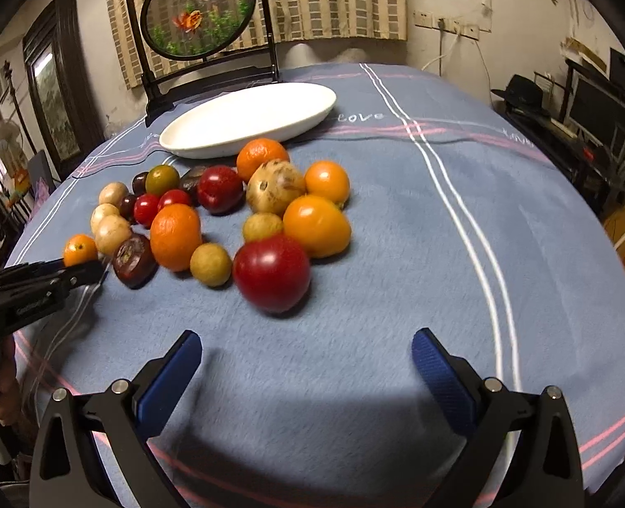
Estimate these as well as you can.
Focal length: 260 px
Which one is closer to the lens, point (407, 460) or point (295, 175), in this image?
point (407, 460)
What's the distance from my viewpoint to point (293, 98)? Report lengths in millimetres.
365 millimetres
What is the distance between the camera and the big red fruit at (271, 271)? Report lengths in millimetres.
118 millimetres
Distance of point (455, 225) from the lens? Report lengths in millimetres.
168 millimetres
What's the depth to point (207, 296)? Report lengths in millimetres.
148 millimetres
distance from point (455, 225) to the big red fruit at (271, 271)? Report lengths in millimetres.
138 millimetres
